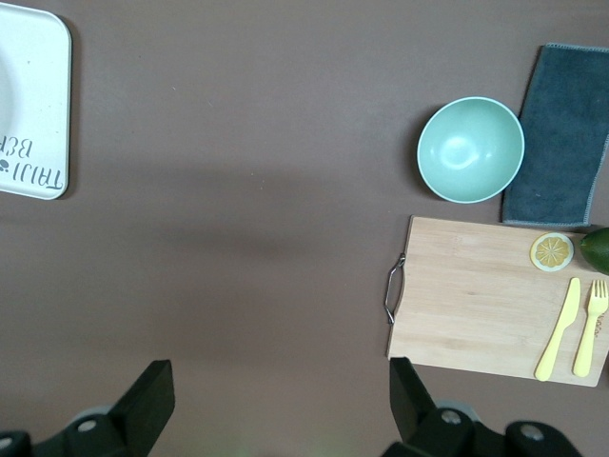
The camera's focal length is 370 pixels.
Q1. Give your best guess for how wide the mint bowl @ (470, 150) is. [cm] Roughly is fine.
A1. approx. 13cm

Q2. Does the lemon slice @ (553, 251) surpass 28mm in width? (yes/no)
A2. yes

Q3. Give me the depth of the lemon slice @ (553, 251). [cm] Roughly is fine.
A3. approx. 53cm

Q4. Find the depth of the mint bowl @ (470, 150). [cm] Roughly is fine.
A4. approx. 51cm

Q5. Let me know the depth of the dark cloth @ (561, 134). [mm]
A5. approx. 499mm

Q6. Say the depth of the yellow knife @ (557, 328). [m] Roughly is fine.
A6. approx. 0.55m

